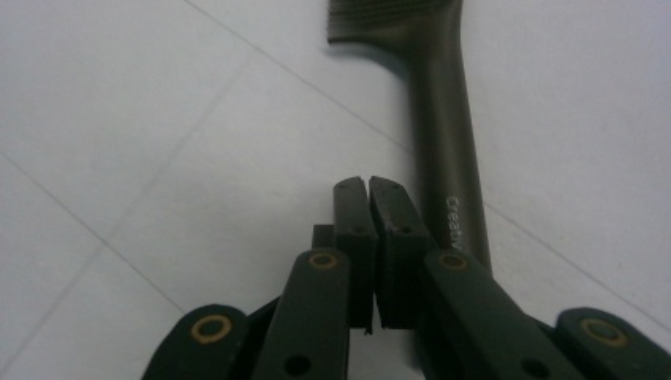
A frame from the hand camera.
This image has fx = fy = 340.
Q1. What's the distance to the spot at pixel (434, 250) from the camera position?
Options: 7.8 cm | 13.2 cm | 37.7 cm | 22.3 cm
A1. 7.8 cm

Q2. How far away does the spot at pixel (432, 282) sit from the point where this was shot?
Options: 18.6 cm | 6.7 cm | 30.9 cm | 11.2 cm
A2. 6.7 cm

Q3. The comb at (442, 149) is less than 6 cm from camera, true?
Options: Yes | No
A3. No

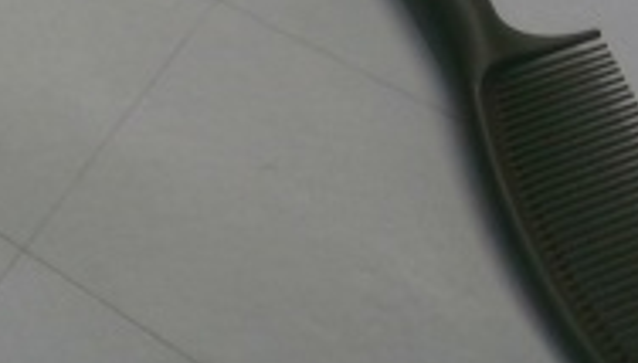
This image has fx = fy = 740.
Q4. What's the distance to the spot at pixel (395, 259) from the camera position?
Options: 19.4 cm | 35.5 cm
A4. 19.4 cm

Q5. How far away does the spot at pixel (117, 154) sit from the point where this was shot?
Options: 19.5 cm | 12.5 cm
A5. 19.5 cm

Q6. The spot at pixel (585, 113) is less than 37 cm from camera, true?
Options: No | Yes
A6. Yes

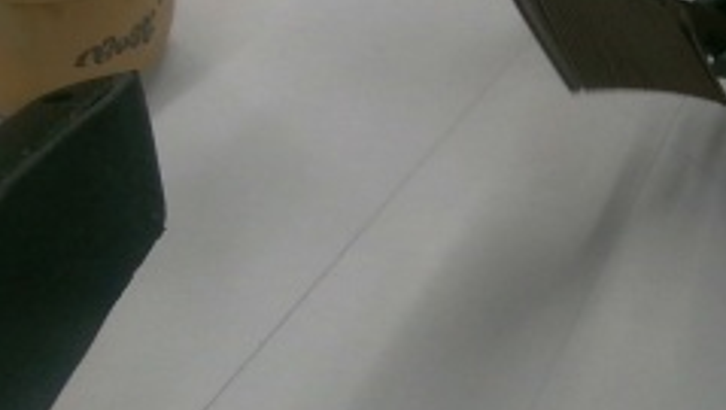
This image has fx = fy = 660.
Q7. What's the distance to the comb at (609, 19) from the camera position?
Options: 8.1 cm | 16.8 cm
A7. 16.8 cm

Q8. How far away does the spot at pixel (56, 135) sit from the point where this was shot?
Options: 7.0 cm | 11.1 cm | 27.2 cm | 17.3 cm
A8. 7.0 cm

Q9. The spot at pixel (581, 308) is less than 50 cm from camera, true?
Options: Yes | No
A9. Yes

